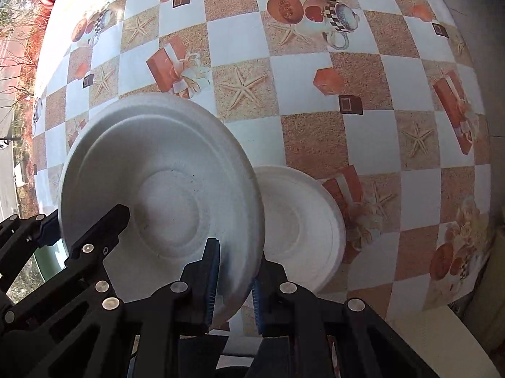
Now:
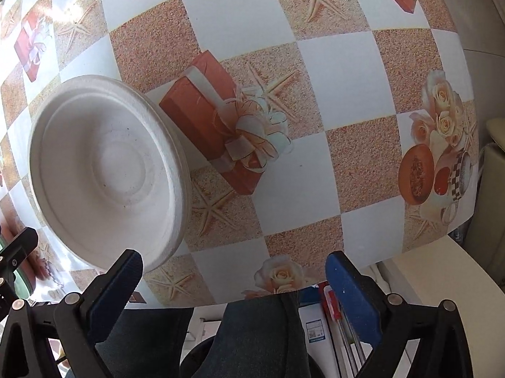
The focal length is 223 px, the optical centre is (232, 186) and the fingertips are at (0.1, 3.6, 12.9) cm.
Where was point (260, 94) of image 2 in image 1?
[374, 203]
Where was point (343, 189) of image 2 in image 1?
[399, 266]
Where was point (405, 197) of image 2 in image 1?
[431, 274]
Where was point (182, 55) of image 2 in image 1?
[335, 162]
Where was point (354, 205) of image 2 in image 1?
[402, 277]
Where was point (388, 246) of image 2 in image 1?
[413, 306]
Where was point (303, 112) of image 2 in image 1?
[392, 218]
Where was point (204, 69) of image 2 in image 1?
[348, 178]
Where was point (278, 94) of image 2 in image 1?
[383, 205]
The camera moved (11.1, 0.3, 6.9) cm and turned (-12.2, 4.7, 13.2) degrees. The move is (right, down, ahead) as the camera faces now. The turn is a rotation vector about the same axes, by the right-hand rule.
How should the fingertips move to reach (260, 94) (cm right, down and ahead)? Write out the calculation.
In image 1: (374, 203)
Lens distortion: too large to triangulate
Depth ≈ 14.0 cm
Right of the camera ≈ 1.9 cm
Down from the camera ≈ -6.2 cm
From the fingertips = (right, down, depth) - fingertips = (1.9, -6.2, 14.0) - (0.1, 3.6, 12.9) = (1.8, -9.8, 1.1) cm
Between the fingers? no
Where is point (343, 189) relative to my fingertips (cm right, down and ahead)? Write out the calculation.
In image 1: (399, 266)
Lens distortion: too large to triangulate
Depth ≈ 16.1 cm
Right of the camera ≈ 8.8 cm
Down from the camera ≈ 0.2 cm
From the fingertips = (right, down, depth) - fingertips = (8.8, 0.2, 16.1) - (0.1, 3.6, 12.9) = (8.7, -3.4, 3.2) cm
Between the fingers? no
